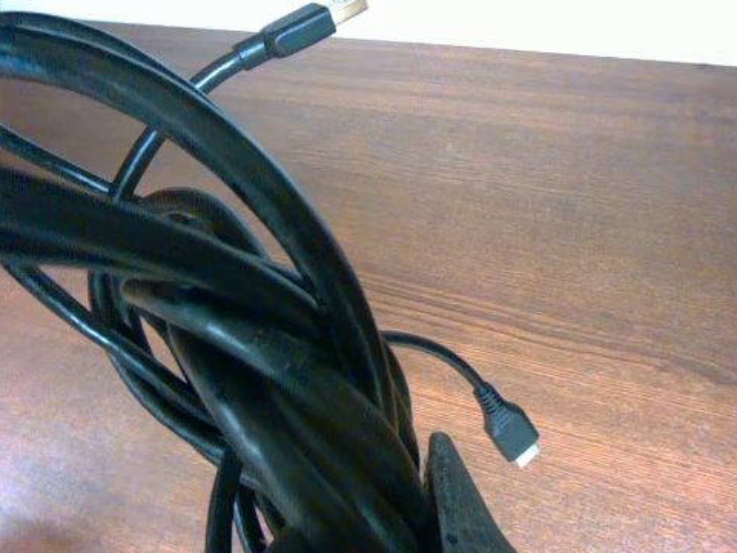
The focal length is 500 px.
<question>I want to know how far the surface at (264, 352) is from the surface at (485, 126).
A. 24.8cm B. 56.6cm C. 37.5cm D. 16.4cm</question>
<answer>B. 56.6cm</answer>
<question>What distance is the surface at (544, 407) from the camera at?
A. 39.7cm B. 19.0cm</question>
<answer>A. 39.7cm</answer>
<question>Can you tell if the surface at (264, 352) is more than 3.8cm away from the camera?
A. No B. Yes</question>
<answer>B. Yes</answer>
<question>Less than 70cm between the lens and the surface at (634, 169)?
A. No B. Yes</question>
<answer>B. Yes</answer>
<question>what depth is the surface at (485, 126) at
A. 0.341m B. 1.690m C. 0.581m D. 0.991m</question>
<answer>C. 0.581m</answer>
